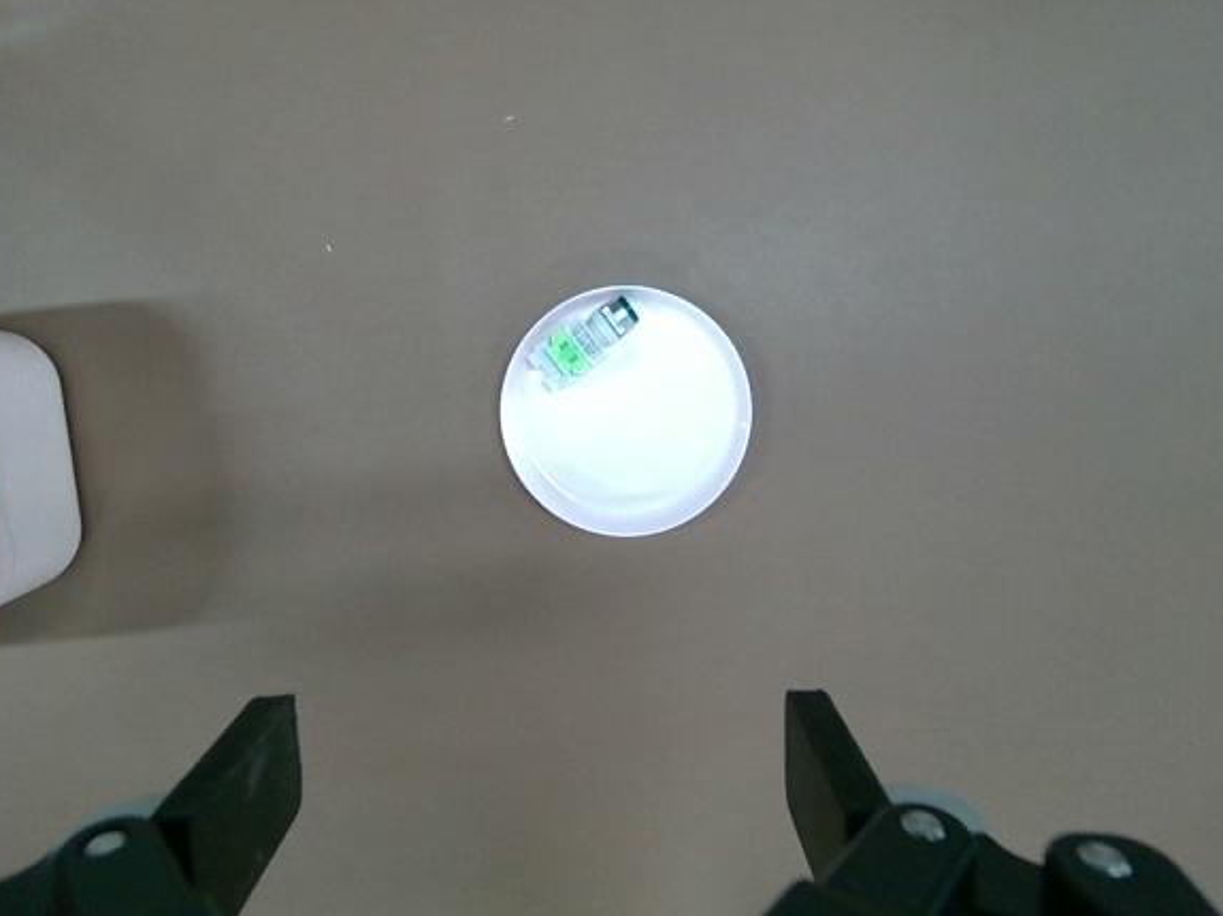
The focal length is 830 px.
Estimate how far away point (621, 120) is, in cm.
61.2
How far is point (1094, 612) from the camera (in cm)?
61.9
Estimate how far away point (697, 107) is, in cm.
61.0
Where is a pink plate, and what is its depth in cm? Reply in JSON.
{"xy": [657, 471], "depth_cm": 62.2}
